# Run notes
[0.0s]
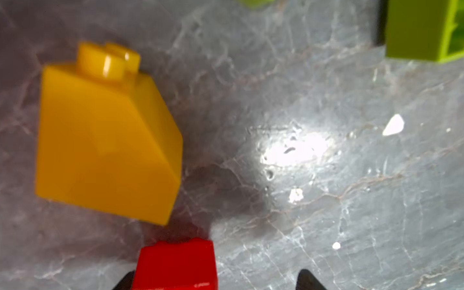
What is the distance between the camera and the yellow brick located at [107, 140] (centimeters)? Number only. 4.6
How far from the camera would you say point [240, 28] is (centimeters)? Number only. 7.2
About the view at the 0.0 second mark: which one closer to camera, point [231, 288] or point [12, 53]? point [12, 53]
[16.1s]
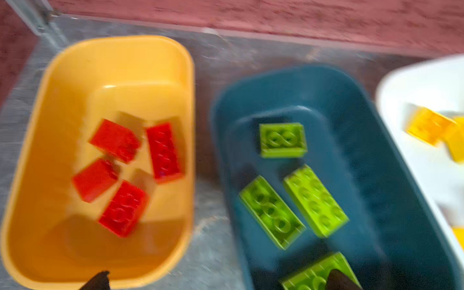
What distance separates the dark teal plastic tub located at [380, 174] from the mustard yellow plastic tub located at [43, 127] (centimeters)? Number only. 34.8
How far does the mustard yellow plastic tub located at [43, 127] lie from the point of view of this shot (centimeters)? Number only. 21.8
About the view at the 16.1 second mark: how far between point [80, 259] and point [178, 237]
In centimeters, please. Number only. 10.4
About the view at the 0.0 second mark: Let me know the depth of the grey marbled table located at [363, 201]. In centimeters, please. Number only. 11.1
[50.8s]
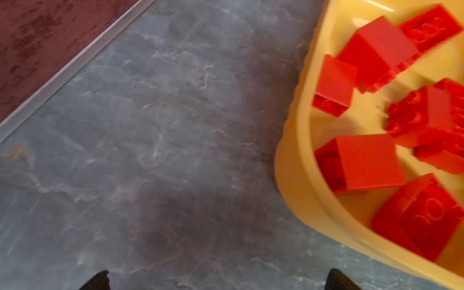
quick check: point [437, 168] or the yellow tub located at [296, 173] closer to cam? yellow tub located at [296, 173]
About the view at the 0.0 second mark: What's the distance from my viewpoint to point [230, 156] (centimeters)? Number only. 8.8
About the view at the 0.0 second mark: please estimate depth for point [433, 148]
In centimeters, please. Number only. 10.6
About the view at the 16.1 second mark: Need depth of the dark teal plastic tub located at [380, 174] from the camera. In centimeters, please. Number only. 22.8
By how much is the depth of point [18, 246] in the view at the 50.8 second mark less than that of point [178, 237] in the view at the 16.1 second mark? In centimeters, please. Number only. 11.0
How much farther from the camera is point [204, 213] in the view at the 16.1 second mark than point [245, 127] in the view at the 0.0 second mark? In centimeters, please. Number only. 16.1
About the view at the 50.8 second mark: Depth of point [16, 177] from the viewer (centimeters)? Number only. 13.2
